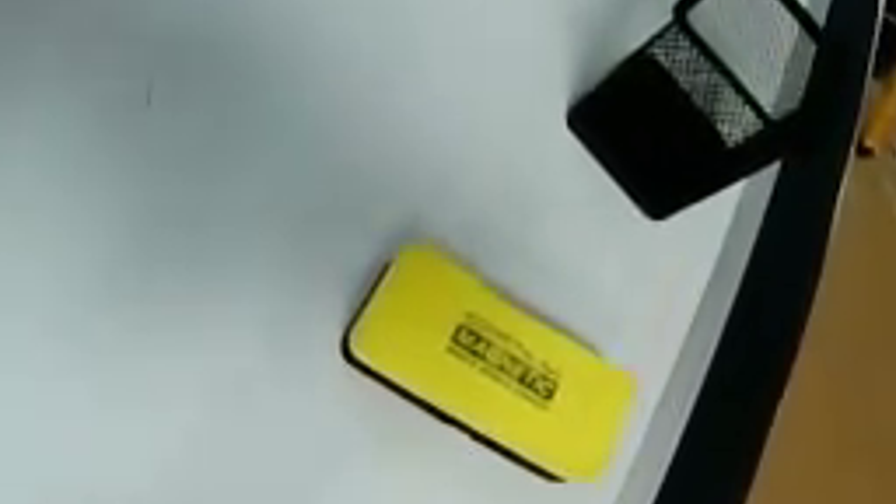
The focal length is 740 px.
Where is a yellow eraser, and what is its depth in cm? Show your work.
Pixel: (435, 334)
Opposite edges: (376, 291), (615, 449)
Apparent size = √((615 − 376)² + (449 − 291)²) = 287 px
Real size ≈ 11.1 cm
Distance from the camera = focal length × real size ÷ apparent size = 740 × 11.1 ÷ 287 = 28.6 cm
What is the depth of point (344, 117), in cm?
30.1
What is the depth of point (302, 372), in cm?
26.0
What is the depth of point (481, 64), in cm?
34.2
